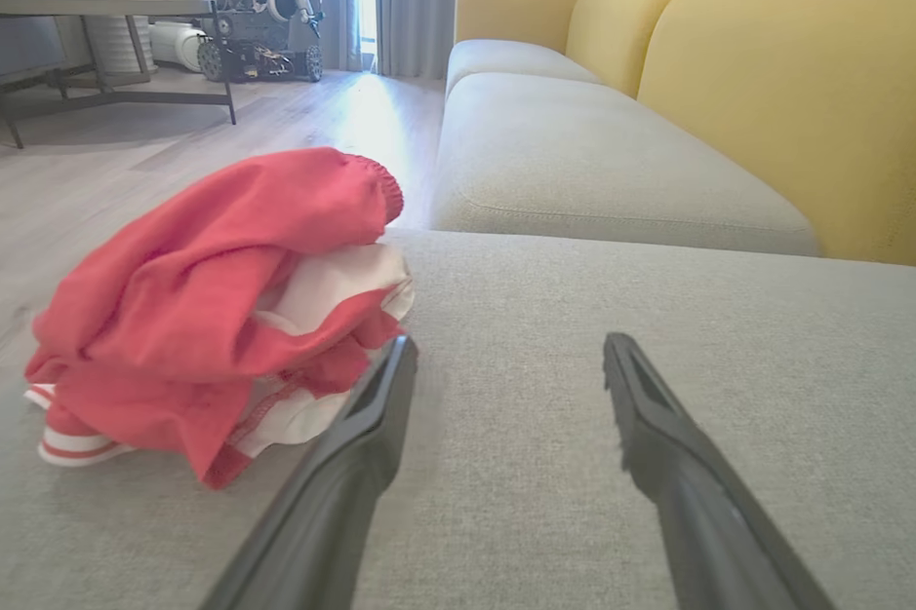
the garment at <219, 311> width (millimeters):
156
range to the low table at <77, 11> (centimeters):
145
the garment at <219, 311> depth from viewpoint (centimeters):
16
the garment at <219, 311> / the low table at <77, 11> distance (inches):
82
